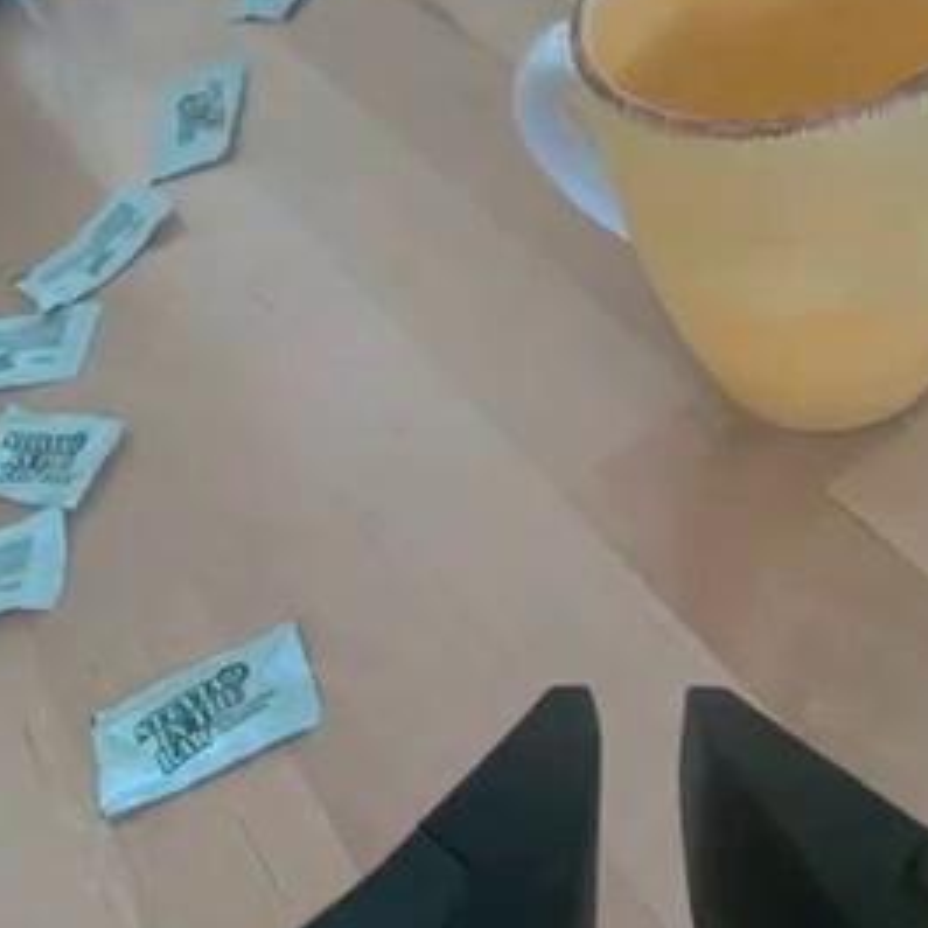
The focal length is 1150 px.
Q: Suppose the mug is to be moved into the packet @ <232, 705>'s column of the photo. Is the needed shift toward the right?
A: No
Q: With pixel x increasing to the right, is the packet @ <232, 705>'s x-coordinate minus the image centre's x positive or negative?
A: Negative
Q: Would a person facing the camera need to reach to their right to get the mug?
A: No
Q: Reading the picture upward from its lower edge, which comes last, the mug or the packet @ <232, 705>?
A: The mug
